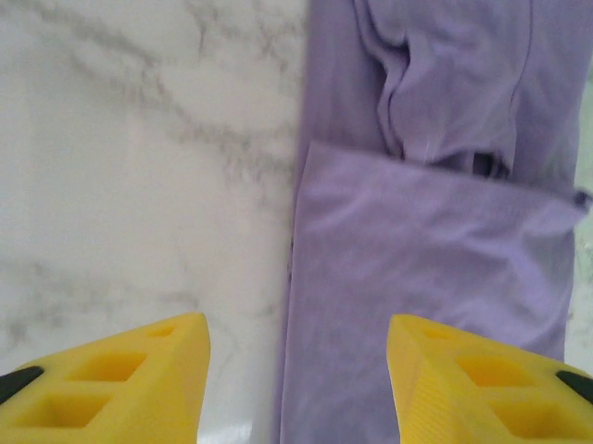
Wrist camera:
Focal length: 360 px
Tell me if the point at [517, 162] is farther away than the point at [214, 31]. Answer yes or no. yes
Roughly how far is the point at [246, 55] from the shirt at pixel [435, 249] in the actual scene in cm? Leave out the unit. 14.8
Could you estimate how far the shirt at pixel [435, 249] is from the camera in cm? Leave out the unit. 21.2
